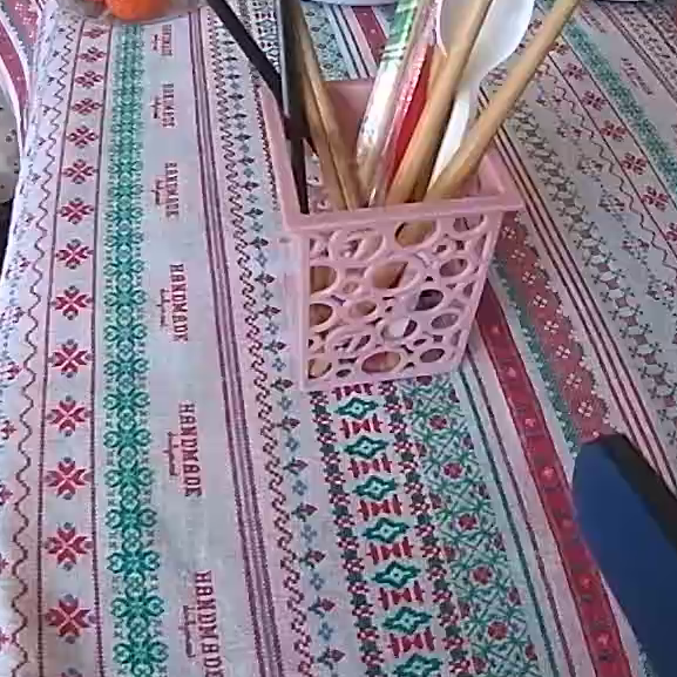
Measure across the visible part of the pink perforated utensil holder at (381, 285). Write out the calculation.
True size ≈ 7.4 cm
Edge pixels: (280, 239), (507, 214)
Apparent size = √((507 − 280)² + (239 − 214)²) = 228 px
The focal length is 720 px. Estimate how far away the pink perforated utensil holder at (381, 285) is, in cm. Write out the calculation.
Depth = focal length × true size ÷ apparent size = 720 × 7.4 ÷ 228 = 23.4 cm
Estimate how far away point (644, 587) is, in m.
0.078
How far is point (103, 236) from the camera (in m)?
0.338
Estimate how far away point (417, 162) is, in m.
0.249
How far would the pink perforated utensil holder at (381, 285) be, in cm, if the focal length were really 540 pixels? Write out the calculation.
Depth = focal length × true size ÷ apparent size = 540 × 7.4 ÷ 228 = 17.5 cm
